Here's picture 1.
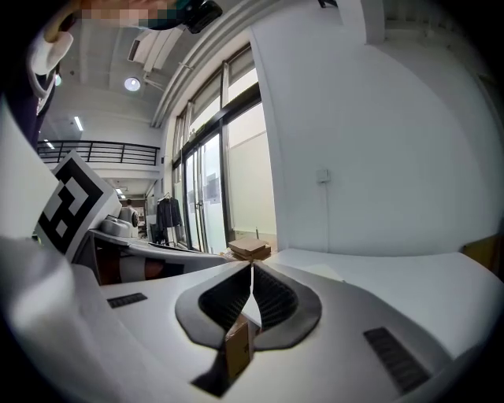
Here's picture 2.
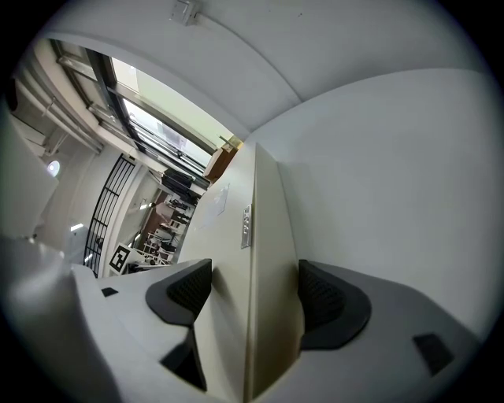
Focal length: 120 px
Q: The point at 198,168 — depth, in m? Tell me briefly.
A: It's about 2.12 m away.
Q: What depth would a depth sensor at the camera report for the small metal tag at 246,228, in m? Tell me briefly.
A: Estimated at 0.09 m.
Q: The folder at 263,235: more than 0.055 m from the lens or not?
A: Yes.
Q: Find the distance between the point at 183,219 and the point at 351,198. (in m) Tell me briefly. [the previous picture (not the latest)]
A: Approximately 3.31 m.
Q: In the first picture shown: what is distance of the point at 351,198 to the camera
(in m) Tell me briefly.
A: It's roughly 0.59 m from the lens.
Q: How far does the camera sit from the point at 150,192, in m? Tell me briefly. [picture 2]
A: Approximately 3.98 m.
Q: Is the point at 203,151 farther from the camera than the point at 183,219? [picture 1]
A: No.
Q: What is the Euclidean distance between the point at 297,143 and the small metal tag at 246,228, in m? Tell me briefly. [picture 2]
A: About 0.20 m, straight-line.
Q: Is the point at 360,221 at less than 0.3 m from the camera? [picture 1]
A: No.
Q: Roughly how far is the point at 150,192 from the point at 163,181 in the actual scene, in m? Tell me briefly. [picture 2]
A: Estimated: 2.52 m.
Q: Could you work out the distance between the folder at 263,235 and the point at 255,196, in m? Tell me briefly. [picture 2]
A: 0.03 m or so.
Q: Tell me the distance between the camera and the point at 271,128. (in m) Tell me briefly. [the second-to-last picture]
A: It's 0.90 m away.
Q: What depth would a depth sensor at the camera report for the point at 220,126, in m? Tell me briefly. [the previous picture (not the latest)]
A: About 1.72 m from the camera.
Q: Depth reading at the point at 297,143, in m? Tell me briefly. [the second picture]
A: The point at 297,143 sits about 0.21 m away.
